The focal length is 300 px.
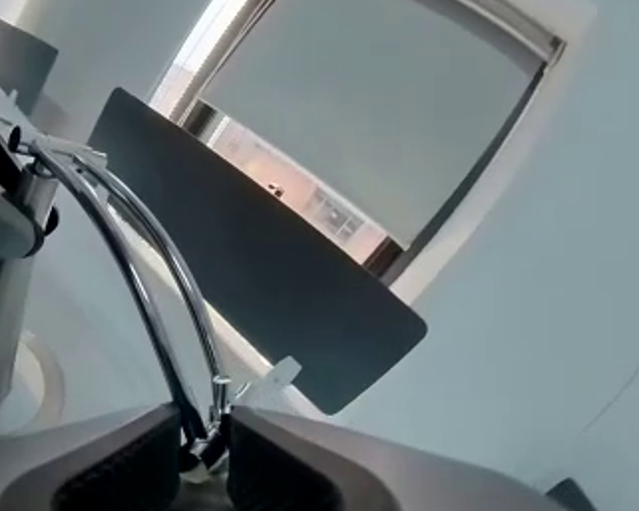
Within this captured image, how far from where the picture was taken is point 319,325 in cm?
50.6

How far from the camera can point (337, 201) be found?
87.4 centimetres

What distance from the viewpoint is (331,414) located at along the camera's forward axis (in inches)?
20.02

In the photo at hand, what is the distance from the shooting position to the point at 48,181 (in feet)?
0.353

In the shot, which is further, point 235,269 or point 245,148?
point 245,148

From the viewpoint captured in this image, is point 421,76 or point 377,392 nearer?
point 377,392

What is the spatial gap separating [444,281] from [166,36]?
1008 mm

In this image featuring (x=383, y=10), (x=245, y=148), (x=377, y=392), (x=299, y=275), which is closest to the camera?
(x=299, y=275)

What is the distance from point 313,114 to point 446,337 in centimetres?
59.5

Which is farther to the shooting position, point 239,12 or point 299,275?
point 239,12

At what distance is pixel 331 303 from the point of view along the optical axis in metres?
0.500

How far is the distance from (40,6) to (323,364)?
1.911 meters

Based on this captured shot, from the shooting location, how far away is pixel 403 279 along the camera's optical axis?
2.405 ft

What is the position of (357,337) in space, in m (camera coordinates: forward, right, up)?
(0.495, 0.064, -0.130)

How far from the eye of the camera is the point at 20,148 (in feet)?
0.284

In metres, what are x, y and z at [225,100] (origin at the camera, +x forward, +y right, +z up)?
(0.777, -0.241, 0.447)

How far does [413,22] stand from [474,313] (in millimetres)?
707

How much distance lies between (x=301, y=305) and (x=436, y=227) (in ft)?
1.414

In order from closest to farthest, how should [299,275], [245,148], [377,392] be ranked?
[299,275]
[377,392]
[245,148]

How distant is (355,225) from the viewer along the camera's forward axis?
2.870ft

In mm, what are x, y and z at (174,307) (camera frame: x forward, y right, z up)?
(491, -256, -95)

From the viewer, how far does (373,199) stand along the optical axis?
2.528ft

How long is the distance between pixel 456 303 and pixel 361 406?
26.2 centimetres
